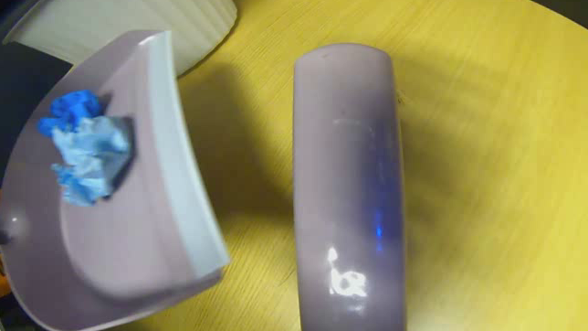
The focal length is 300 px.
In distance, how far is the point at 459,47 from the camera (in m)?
0.249

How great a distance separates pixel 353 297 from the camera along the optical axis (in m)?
0.078

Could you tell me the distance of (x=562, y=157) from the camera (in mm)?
204

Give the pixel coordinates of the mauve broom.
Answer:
(349, 211)

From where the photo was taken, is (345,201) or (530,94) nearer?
(345,201)

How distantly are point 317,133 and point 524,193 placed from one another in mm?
231

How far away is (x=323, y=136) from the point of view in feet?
0.311

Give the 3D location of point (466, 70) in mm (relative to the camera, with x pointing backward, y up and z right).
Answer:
(-242, 119, 160)

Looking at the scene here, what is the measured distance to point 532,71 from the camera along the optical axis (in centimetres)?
22.8

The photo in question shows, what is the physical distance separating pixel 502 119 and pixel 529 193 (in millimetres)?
85

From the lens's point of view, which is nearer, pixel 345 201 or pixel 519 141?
pixel 345 201

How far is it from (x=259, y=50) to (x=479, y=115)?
227 mm

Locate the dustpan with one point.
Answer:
(100,256)

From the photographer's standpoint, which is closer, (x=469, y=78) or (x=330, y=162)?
(x=330, y=162)

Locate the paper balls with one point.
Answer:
(87,151)

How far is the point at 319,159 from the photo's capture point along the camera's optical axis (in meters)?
0.093

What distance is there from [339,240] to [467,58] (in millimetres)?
275

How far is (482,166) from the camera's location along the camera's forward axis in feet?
0.720

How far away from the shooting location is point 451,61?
0.247 m

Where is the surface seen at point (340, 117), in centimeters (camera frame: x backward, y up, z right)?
(-9.5, 1.8, 1.4)
